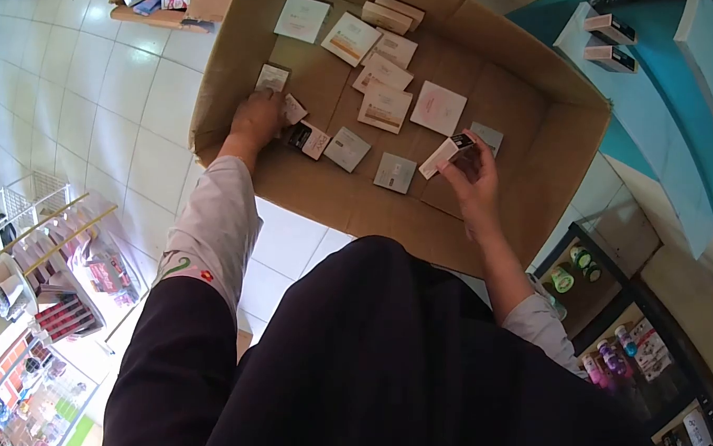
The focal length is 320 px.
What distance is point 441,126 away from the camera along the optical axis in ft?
1.792

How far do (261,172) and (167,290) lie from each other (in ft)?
1.021

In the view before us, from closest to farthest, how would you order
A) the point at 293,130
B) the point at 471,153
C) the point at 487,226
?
the point at 487,226 → the point at 471,153 → the point at 293,130

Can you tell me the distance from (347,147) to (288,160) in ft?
0.364

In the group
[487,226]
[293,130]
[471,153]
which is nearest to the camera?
[487,226]

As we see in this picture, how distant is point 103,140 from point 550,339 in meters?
1.644

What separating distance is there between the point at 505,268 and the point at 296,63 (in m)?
0.491

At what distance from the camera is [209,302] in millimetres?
256

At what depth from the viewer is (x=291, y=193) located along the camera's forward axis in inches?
19.97

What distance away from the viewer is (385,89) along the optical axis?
52.8 cm

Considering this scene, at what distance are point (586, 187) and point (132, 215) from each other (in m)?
1.953

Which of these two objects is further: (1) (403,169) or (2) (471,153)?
(1) (403,169)

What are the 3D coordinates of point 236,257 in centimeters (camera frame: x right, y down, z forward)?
(-13.1, 3.6, 33.4)

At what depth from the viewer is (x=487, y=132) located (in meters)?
0.558

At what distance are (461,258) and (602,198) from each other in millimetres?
997

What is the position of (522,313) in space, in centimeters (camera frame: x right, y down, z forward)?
(19.2, 9.9, 32.6)

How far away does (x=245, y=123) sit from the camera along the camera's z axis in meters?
0.464

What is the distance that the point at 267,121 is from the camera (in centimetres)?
48.1

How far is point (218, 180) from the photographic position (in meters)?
0.370

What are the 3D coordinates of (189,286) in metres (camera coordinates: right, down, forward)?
(-0.148, 0.053, 0.255)

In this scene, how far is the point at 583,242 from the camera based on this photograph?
1.007 metres

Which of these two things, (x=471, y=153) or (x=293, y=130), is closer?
(x=471, y=153)
